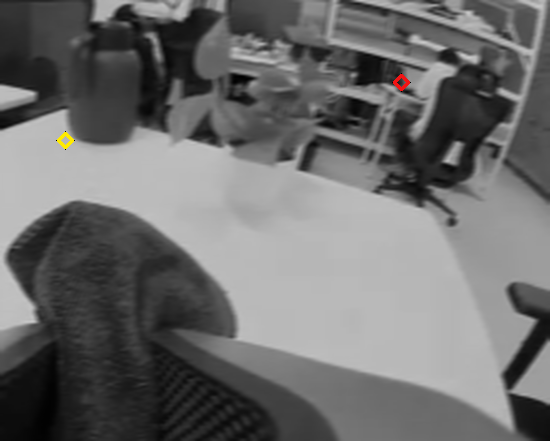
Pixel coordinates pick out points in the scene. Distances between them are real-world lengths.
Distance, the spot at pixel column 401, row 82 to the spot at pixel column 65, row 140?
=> Close to 296.9 cm.
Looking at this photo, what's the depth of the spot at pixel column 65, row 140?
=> Approximately 47.8 cm.
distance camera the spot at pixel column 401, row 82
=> Its depth is about 284.1 cm.
